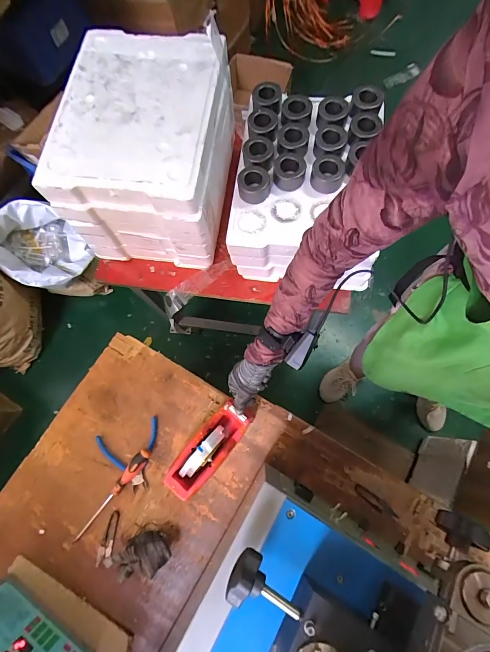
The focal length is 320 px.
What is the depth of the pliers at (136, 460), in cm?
68.3
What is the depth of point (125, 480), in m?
0.64
